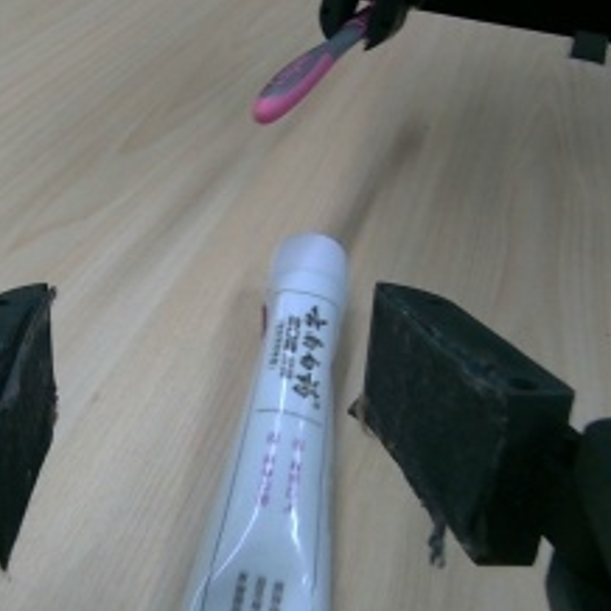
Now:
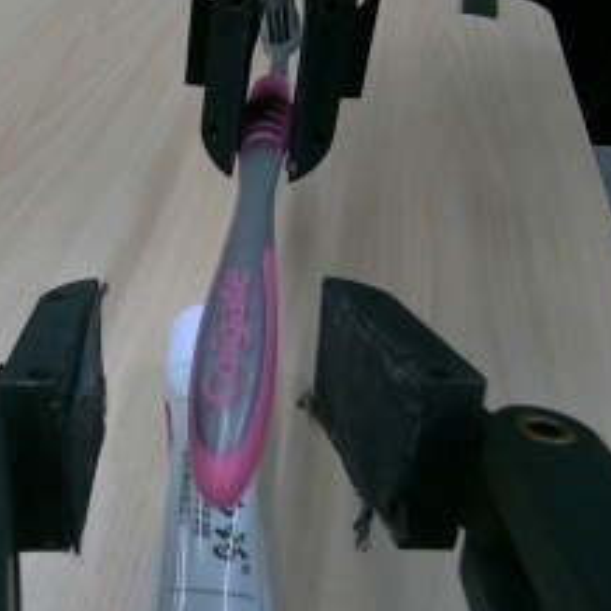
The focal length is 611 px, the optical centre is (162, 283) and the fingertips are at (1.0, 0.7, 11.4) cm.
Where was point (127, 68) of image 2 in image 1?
[254, 77]
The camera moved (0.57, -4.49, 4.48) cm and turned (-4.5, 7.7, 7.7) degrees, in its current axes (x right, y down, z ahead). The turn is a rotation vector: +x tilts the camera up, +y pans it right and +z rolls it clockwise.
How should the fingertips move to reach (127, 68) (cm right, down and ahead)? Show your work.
In image 1: (254, 77)
Lens distortion: small
Without the rotation = (254, 77) rotated by (4.5, -7.7, -7.7) degrees = (141, 19)
Shift in y = 19 - 68 = -49 px
Pixels from centre = 19 - 283 = -264 px
Depth = (focal length · move down - pixels from centre · move ahead) / shift = (611 · (-4.49) - (-264) · 4.48) / (-49) = (-2743.39 - (-1182.72)) / (-49) = -1560.67 / (-49) = 31.9 cm
Right of the camera = (x - centre x) · depth / focal length = (127 - 162) · 31.9 / 611 = -1.8 cm
Down from the camera = (y - centre y) · depth / focal length = (68 - 283) · 31.9 / 611 = -11.2 cm
Offset = (right, down, depth) - fingertips = (-1.8, -11.2, 31.9) - (1.0, 0.7, 11.4) = (-2.8, -11.9, 20.5) cm
Is that point where the fingertips would close? no
